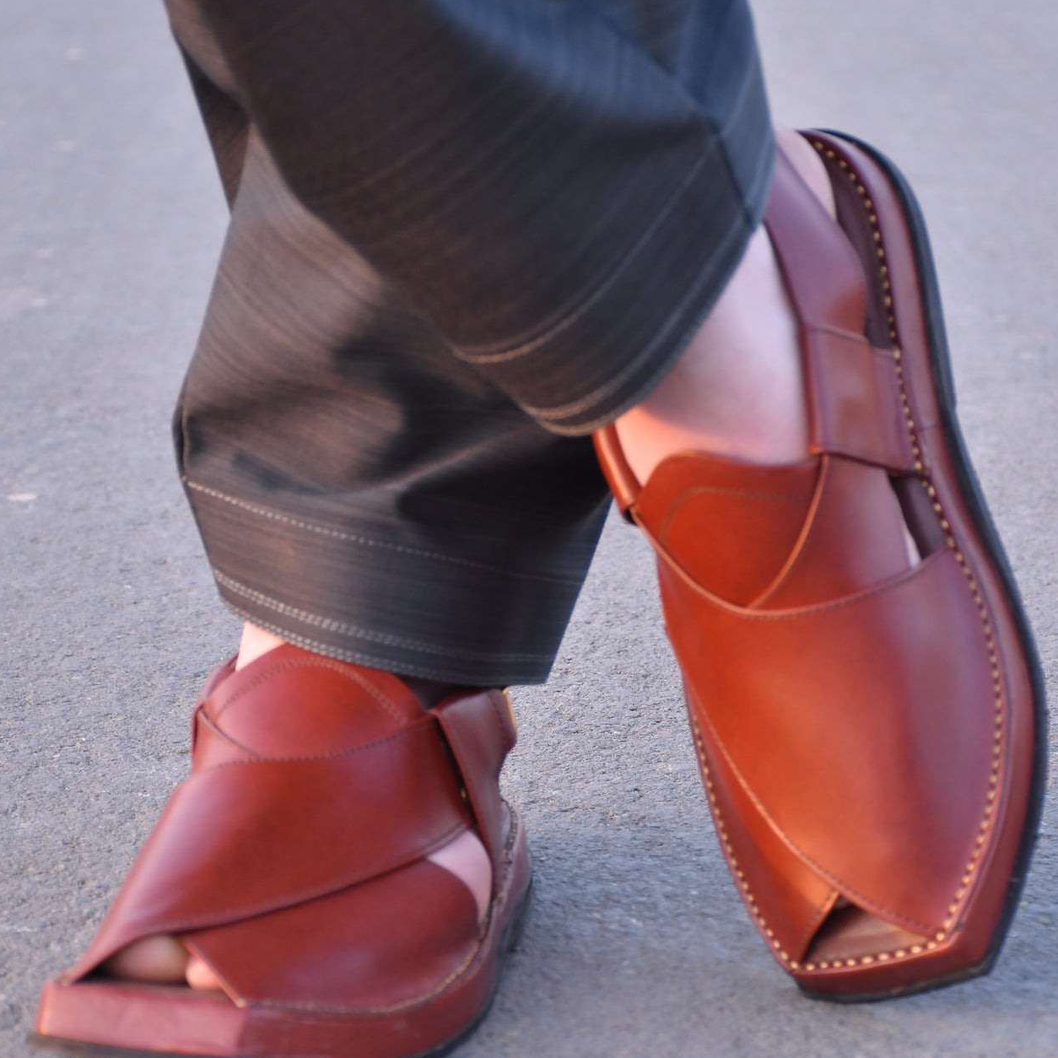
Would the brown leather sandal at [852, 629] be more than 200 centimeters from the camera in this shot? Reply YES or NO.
NO.

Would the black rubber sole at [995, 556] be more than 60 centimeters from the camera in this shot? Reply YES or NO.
YES.

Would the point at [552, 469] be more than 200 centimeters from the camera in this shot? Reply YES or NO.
NO.

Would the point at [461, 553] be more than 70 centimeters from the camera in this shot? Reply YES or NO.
YES.

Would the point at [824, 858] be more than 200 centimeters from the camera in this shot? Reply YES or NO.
NO.

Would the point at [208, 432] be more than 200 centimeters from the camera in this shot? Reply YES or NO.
NO.

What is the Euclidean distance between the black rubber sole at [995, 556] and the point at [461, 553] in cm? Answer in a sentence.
The direct distance between the black rubber sole at [995, 556] and the point at [461, 553] works out to 16.6 centimeters.

